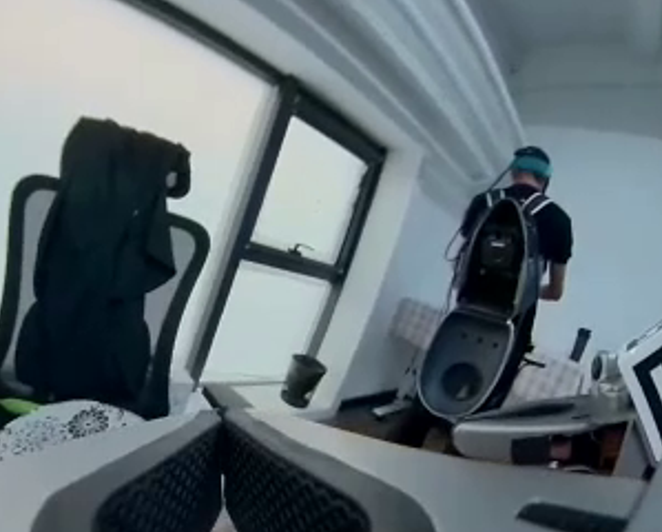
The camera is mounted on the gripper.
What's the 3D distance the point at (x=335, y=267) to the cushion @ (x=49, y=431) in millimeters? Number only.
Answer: 1870
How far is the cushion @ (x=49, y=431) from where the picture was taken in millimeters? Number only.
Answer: 487
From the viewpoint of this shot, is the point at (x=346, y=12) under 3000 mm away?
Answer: Yep.
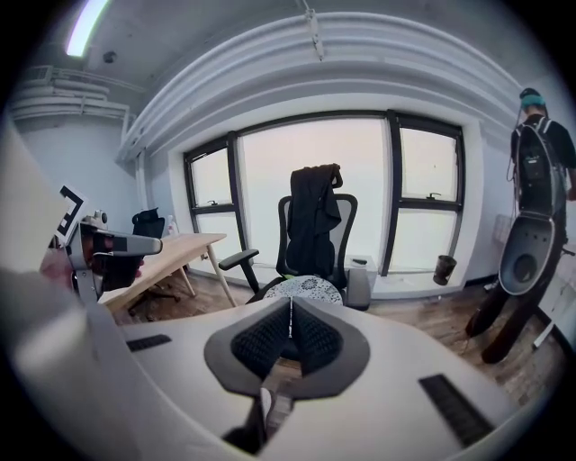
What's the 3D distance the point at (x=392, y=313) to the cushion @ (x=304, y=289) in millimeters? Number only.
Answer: 935
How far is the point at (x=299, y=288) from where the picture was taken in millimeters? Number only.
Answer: 752
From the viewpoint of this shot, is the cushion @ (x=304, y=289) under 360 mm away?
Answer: Nope.
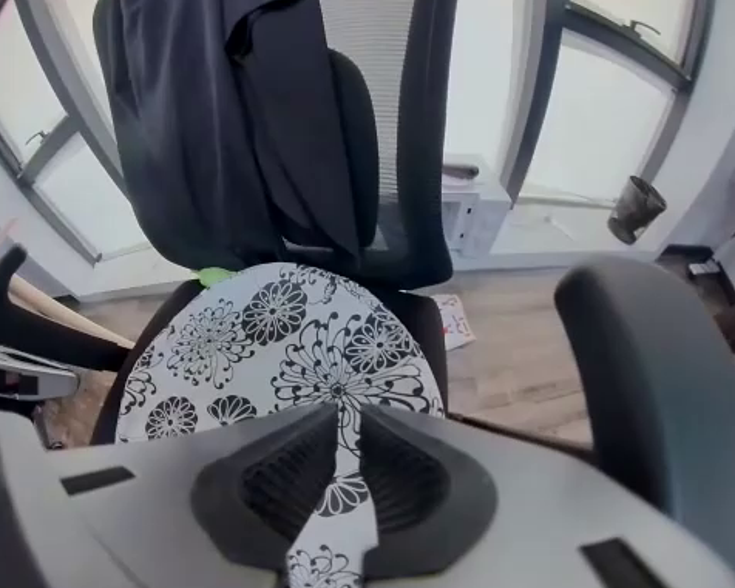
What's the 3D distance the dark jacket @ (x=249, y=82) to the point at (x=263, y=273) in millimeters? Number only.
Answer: 215
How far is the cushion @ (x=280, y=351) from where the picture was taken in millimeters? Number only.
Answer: 251
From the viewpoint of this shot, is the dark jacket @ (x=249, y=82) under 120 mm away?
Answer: Nope.
